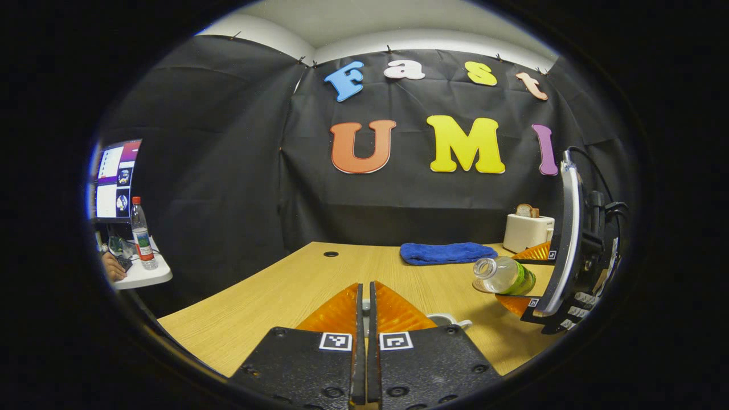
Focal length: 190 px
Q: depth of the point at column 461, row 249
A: 21.7 in
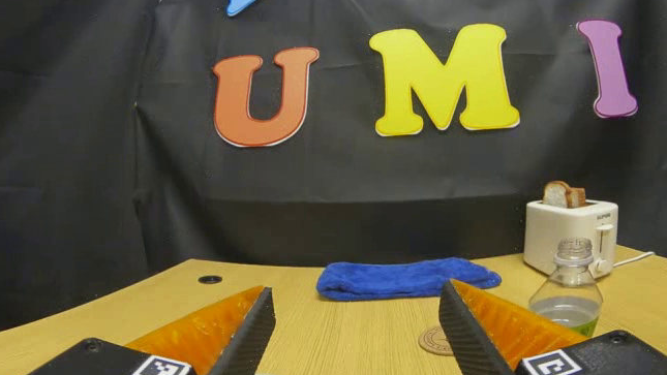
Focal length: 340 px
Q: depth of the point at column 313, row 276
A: 27.8 in
